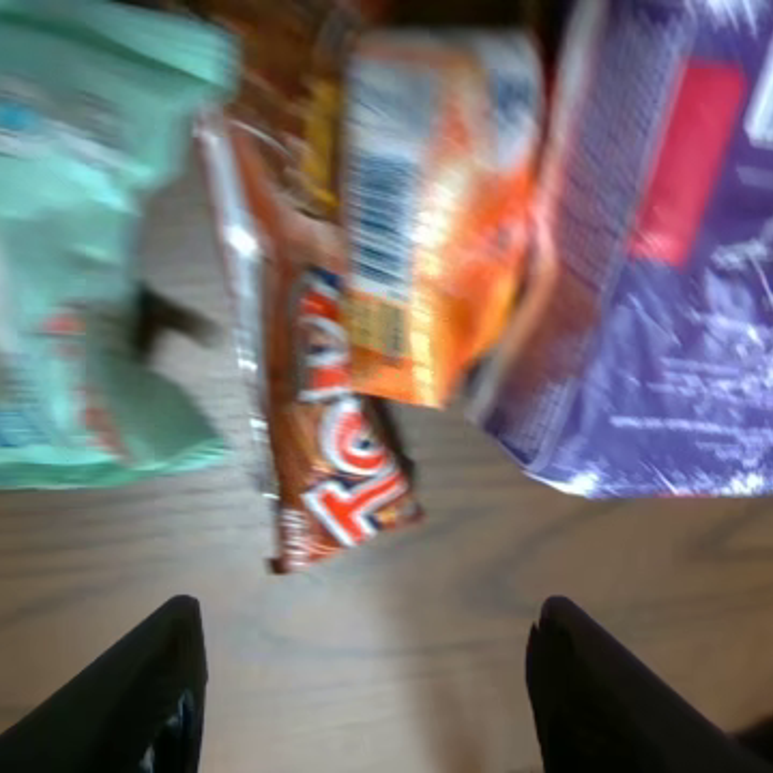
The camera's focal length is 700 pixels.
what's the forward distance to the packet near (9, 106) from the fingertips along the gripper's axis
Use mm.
About 57mm
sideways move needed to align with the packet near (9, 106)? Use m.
Left 0.060m
